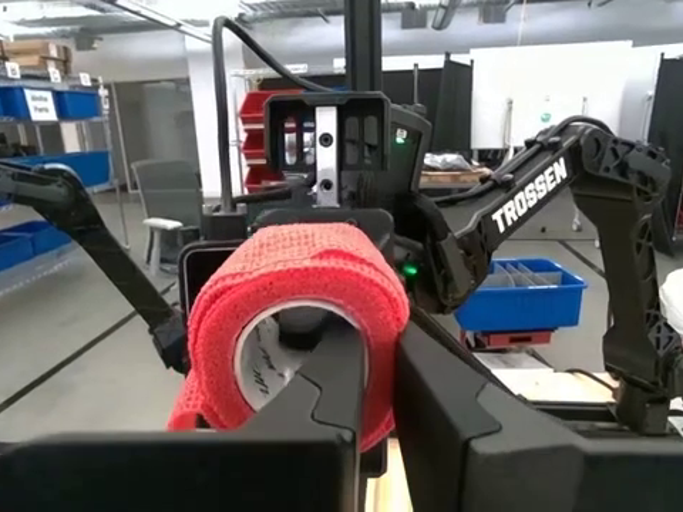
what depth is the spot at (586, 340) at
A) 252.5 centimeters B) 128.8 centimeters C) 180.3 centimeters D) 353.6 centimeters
A

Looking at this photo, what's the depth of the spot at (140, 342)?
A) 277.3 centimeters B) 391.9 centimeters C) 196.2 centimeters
A

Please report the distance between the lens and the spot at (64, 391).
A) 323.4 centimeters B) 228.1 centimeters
B

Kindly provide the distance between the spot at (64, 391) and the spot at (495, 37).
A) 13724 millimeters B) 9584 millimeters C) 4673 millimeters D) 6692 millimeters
C

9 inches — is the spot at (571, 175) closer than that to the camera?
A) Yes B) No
B

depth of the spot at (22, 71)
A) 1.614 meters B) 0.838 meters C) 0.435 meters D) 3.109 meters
D

